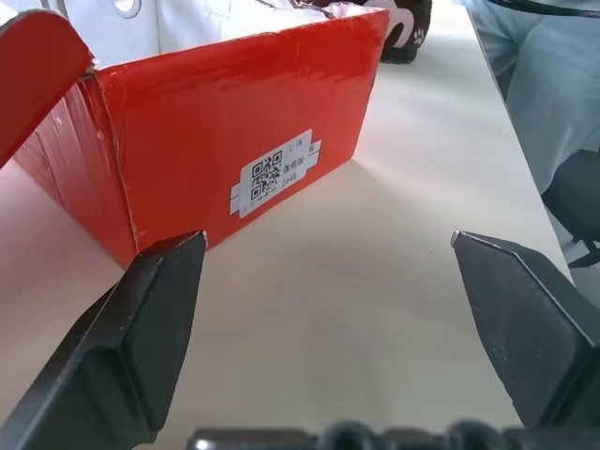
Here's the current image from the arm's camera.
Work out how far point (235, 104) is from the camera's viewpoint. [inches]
About 4.9 in.
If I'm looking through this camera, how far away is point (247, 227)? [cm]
I'd estimate 16.8 cm.
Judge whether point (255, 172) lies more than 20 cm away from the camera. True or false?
false
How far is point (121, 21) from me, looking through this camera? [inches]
Approximately 8.4 in.
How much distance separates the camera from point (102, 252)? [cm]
The depth is 14.7 cm.
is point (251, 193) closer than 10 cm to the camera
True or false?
false
